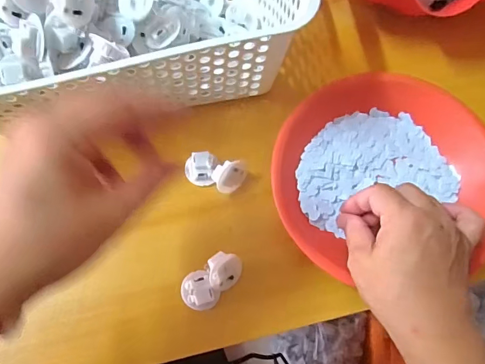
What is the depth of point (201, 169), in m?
0.371
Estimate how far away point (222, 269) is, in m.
0.347
